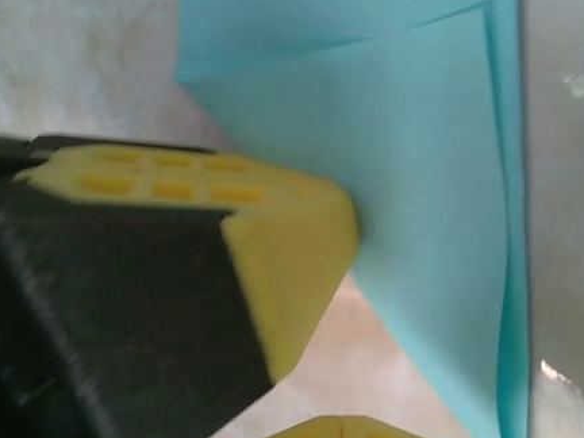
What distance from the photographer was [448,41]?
98 millimetres

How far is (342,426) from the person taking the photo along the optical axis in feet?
0.270

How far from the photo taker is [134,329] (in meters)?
0.085

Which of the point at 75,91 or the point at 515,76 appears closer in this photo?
the point at 515,76

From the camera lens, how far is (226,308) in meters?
0.091

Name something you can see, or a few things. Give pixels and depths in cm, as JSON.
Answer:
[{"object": "folded sheet", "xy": [422, 180], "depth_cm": 10.8}]

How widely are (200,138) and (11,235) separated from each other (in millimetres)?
92

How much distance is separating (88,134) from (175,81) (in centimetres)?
7.0

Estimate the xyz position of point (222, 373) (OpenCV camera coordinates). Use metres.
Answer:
(-0.012, 0.027, 0.093)

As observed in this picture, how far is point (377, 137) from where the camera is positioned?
11.5 centimetres

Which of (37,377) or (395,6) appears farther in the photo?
(395,6)

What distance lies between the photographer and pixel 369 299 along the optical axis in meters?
0.126

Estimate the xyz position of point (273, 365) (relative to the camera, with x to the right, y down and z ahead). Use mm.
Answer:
(-3, 27, 97)

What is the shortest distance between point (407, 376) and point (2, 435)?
8.1 centimetres

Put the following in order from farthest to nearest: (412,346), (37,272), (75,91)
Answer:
1. (75,91)
2. (412,346)
3. (37,272)

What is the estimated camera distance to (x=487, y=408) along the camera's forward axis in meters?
0.107

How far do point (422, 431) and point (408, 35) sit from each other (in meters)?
0.088

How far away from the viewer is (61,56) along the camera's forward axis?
224 millimetres
